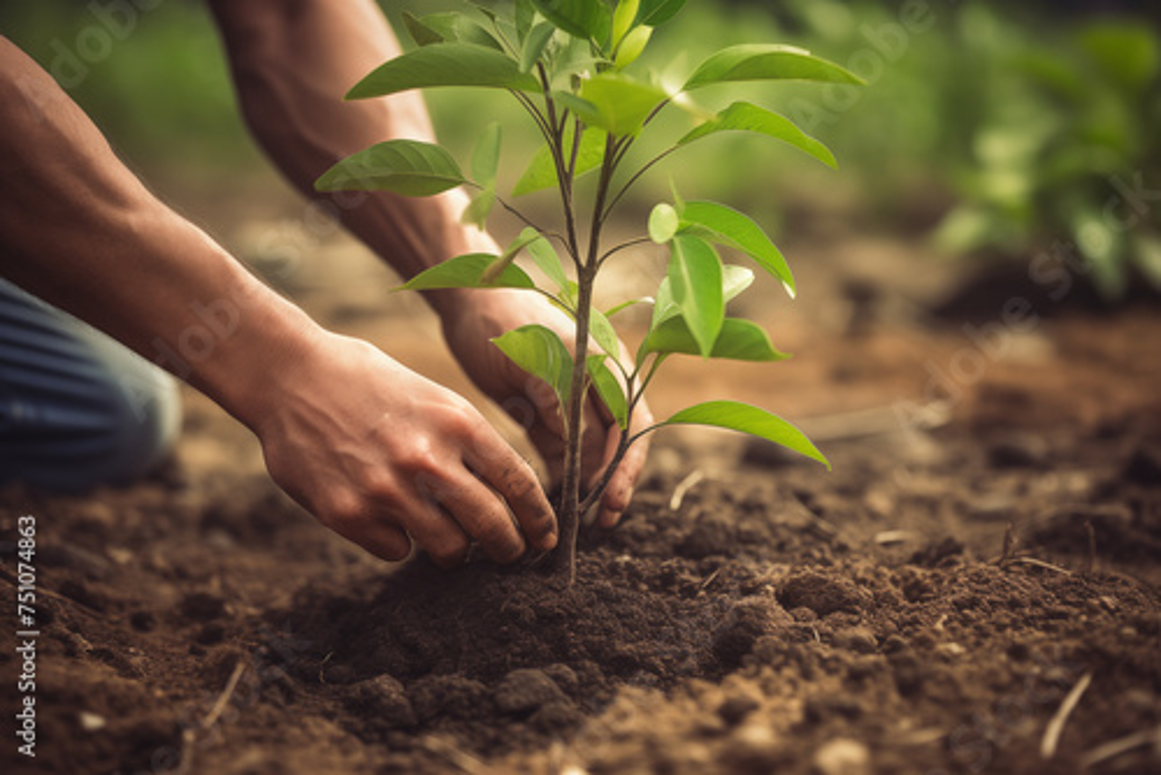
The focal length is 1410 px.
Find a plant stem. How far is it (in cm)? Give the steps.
Location: (581, 365)
Endpoints: (572, 583), (609, 138)
Size in the image = sqrt((609 - 572)^2 + (583 - 138)^2) = 447 px
Actual size: about 21.6 cm
Depth = focal length * actual size / size in the image = 1410 * 21.6 / 447 = 68.1 cm
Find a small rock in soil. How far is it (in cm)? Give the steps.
Location: (820, 592)
Endpoints: (779, 590), (867, 599)
Size in the image = sqrt((867 - 779)^2 + (599 - 590)^2) = 88 px
Actual size: about 4.6 cm
Depth = focal length * actual size / size in the image = 1410 * 4.6 / 88 = 73.7 cm
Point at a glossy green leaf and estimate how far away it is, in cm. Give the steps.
Location: (444, 70)
Endpoints: (347, 93), (530, 75)
Size in the image = sqrt((530 - 347)^2 + (93 - 75)^2) = 184 px
Actual size: about 8.3 cm
Depth = focal length * actual size / size in the image = 1410 * 8.3 / 184 = 63.6 cm
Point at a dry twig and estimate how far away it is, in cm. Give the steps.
Location: (1062, 718)
Endpoints: (1041, 757), (1090, 671)
Size in the image = sqrt((1090 - 1041)^2 + (757 - 671)^2) = 99 px
Actual size: about 4.3 cm
Depth = focal length * actual size / size in the image = 1410 * 4.3 / 99 = 61.2 cm
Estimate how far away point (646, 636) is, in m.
0.710
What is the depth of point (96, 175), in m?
0.686
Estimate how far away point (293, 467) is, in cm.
69.5
